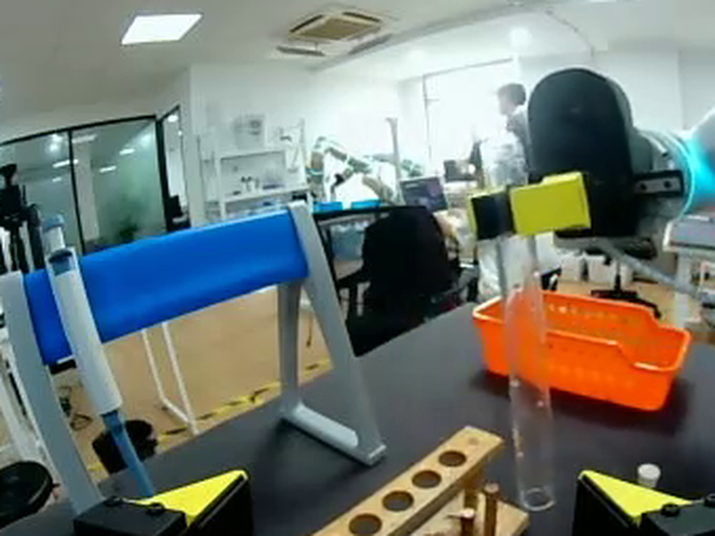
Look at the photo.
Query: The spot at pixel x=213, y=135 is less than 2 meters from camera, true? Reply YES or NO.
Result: NO
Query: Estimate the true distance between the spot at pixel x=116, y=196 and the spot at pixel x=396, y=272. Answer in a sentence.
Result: distance from the spot at pixel x=116, y=196 to the spot at pixel x=396, y=272 is roughly 5.05 meters
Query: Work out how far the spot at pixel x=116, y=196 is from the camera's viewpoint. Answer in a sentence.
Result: The distance from the camera to the spot at pixel x=116, y=196 is 5.19 meters.
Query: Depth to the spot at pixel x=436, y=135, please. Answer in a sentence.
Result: The photo places the spot at pixel x=436, y=135 at a depth of 6.04 meters.
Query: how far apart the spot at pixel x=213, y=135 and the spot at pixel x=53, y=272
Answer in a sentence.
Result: The spot at pixel x=213, y=135 and the spot at pixel x=53, y=272 sit about 4.77 meters from each other.
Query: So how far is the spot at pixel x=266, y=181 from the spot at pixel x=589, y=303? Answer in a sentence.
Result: As the crow flies, the spot at pixel x=266, y=181 to the spot at pixel x=589, y=303 is 4.69 meters.
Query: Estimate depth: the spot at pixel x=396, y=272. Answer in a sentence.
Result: From where the picture was taken, the spot at pixel x=396, y=272 is about 1.49 meters away.
